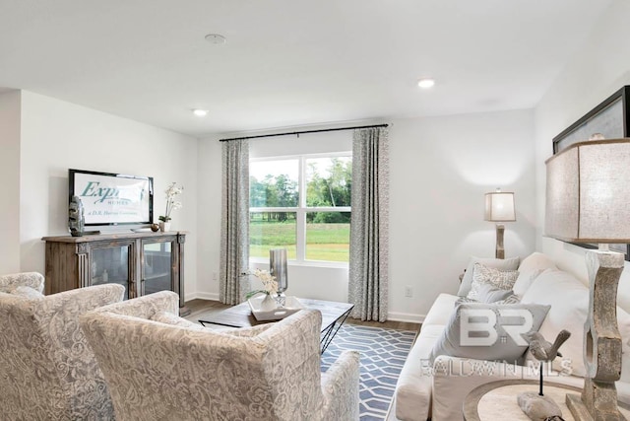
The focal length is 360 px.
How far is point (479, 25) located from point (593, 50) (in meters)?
0.75

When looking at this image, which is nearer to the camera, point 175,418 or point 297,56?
point 175,418

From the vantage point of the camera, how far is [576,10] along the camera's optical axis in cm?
207

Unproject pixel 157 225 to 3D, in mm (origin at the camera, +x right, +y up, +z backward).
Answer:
(-1977, -186, -4578)

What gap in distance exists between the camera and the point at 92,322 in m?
1.19

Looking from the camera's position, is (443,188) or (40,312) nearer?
(40,312)

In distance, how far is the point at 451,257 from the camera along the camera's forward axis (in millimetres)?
4180

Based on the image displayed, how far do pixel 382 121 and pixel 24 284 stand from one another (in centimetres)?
374

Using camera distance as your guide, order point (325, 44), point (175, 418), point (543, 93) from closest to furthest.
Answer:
point (175, 418) < point (325, 44) < point (543, 93)

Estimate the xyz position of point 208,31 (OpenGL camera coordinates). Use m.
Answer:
(-0.67, 1.13, -2.29)

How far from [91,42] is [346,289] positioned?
11.8 feet

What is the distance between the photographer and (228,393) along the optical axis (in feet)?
3.43

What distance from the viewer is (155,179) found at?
4.81 m

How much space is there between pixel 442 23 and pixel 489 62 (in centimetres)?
80

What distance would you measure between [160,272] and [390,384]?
304cm

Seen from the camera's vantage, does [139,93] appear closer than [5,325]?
No

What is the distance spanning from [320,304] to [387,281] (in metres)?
1.49

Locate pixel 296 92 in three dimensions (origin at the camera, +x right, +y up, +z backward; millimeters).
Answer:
(-173, 1121, -3451)

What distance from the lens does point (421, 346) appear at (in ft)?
7.52

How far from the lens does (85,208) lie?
3828 millimetres

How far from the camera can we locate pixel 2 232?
345cm

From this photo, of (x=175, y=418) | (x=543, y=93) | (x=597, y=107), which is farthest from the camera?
(x=543, y=93)

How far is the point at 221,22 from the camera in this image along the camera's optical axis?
7.18 feet
